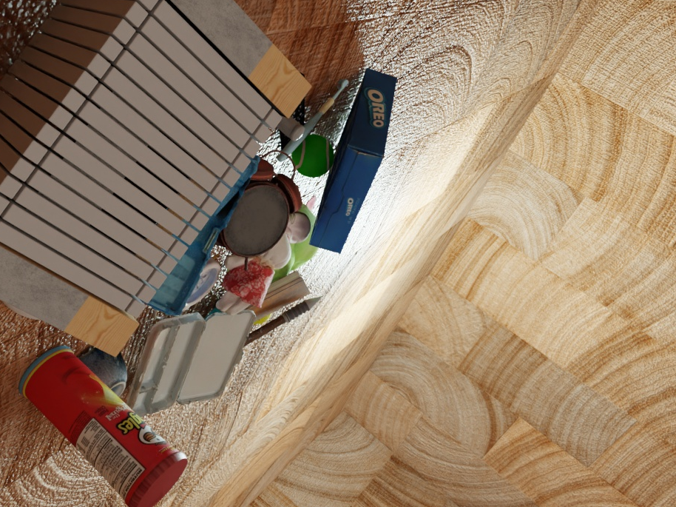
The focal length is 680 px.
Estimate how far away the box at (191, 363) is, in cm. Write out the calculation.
Edge pixels: (128, 404), (254, 314)
Actual size: about 24.4 cm
Apparent size = sqrt((254 - 128)^2 + (404 - 314)^2) = 155 px
Distance = focal length * actual size / apparent size = 680 * 24.4 / 155 = 107.0 cm
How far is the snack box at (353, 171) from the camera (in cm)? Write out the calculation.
Edge pixels: (385, 74), (327, 250)
Actual size: about 28.8 cm
Apparent size = sqrt((385 - 327)^2 + (250 - 74)^2) = 185 px
Distance = focal length * actual size / apparent size = 680 * 28.8 / 185 = 105.9 cm
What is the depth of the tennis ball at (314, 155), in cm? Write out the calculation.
Edge pixels: (328, 139), (299, 172)
Actual size: about 6.7 cm
Apparent size = sqrt((328 - 299)^2 + (172 - 139)^2) = 44 px
Distance = focal length * actual size / apparent size = 680 * 6.7 / 44 = 103.5 cm
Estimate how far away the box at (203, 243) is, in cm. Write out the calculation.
Edge pixels: (259, 158), (161, 312)
Actual size: about 21.0 cm
Apparent size = sqrt((259 - 161)^2 + (312 - 158)^2) = 183 px
Distance = focal length * actual size / apparent size = 680 * 21.0 / 183 = 78.0 cm
